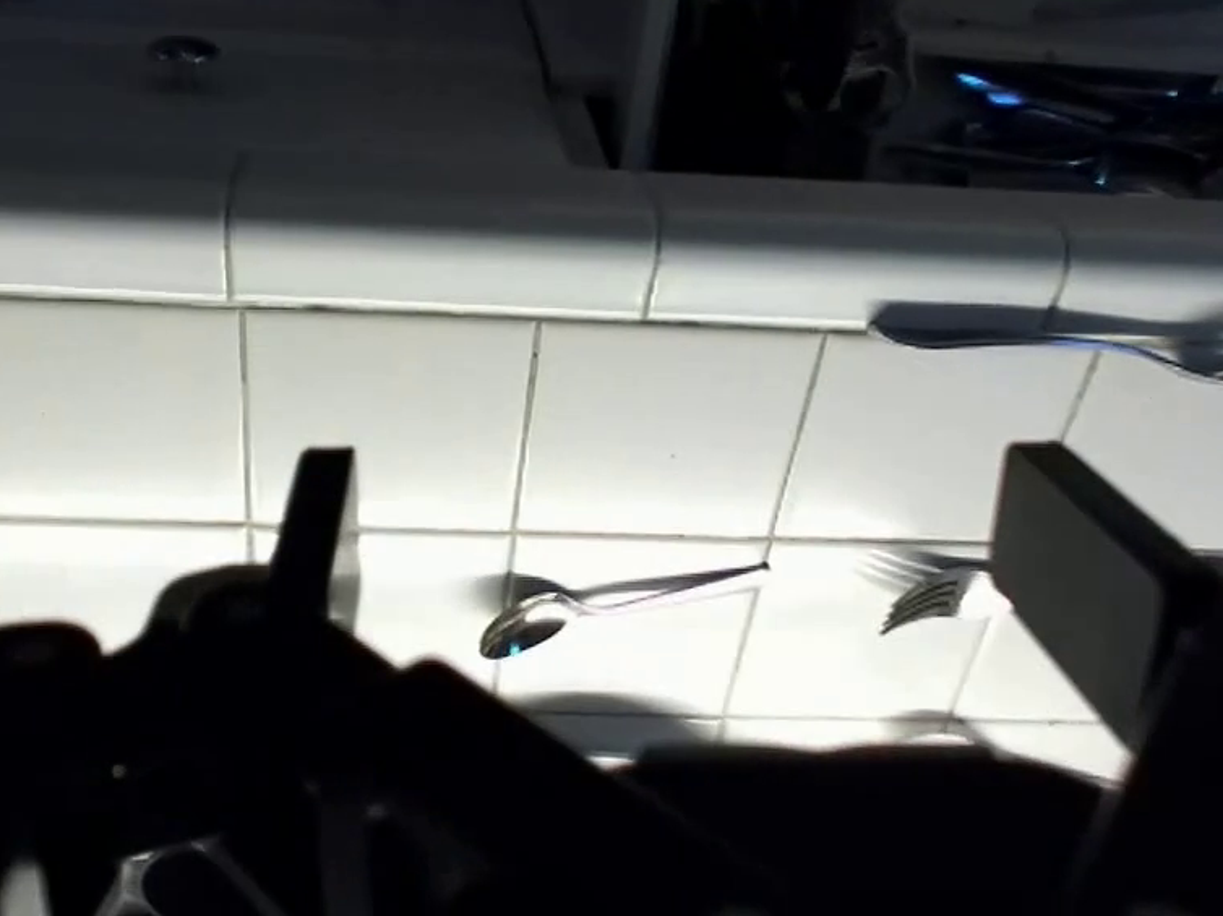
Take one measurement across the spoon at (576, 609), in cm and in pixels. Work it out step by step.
Real size: about 10.7 cm
Edge pixels: (483, 636), (720, 569)
Apparent size = sqrt((720 - 483)^2 + (636 - 569)^2) = 246 px
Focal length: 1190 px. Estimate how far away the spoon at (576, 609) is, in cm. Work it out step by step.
Distance = focal length * real size / apparent size = 1190 * 10.7 / 246 = 51.8 cm
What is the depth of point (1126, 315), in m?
0.453
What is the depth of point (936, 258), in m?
0.440
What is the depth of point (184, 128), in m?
0.502
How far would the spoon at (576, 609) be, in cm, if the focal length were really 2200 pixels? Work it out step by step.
Distance = focal length * real size / apparent size = 2200 * 10.7 / 246 = 95.7 cm
